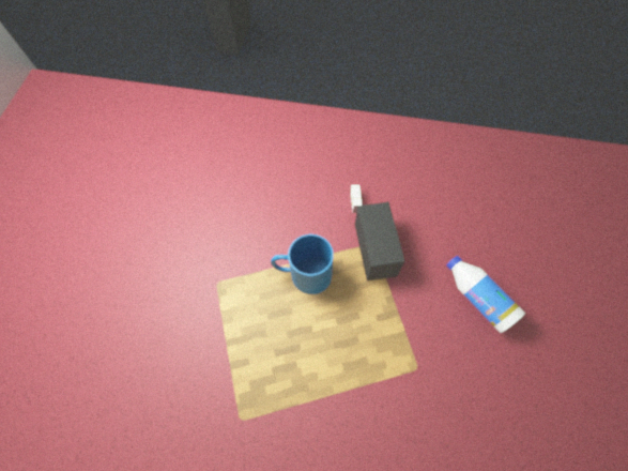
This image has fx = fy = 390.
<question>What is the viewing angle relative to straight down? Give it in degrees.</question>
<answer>27 deg</answer>
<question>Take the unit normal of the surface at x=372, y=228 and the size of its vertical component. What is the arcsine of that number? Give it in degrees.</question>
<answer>90 deg</answer>
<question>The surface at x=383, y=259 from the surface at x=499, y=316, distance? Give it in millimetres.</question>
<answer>233 mm</answer>
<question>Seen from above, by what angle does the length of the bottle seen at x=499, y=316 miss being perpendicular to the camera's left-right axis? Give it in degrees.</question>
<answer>35 deg</answer>
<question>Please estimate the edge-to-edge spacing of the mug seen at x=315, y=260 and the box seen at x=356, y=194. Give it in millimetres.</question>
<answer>130 mm</answer>
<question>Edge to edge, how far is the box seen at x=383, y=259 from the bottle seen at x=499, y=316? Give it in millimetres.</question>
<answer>95 mm</answer>
